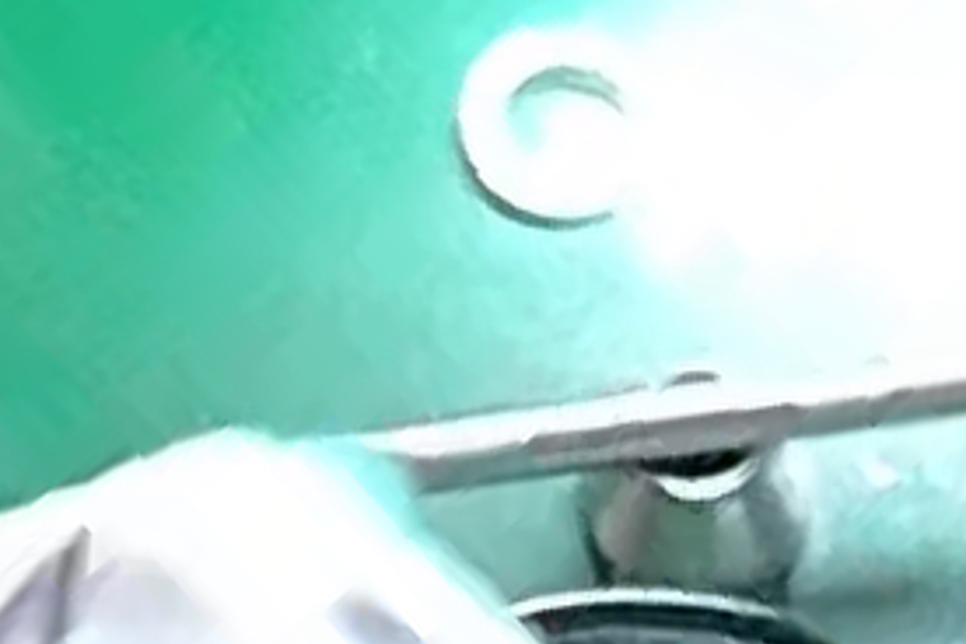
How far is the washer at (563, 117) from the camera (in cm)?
64.2
